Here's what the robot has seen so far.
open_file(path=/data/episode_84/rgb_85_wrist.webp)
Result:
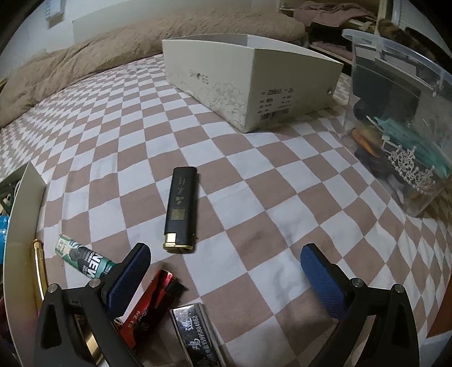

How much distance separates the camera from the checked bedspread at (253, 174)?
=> approx. 177 millimetres
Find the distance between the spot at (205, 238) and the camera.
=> approx. 133 millimetres
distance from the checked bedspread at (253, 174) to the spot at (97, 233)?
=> approx. 163 millimetres
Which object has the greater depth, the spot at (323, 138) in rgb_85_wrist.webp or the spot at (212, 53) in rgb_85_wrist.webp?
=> the spot at (323, 138) in rgb_85_wrist.webp
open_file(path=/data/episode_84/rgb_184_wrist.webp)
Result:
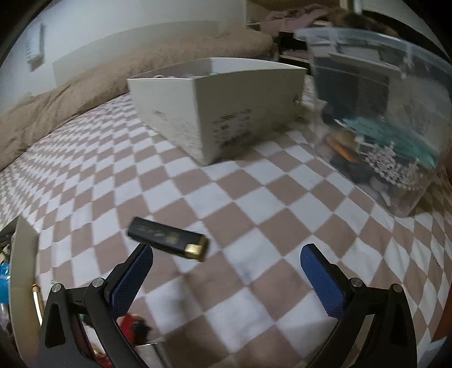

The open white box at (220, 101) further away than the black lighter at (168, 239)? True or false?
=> true
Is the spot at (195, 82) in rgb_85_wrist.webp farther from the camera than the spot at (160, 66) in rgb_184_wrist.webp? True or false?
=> false
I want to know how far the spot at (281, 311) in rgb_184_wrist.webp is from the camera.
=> approx. 103 millimetres
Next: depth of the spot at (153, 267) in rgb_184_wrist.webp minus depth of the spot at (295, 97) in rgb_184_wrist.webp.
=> approx. -148 millimetres
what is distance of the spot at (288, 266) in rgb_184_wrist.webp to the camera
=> approx. 128 millimetres
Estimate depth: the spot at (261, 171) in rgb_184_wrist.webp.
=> approx. 210 millimetres
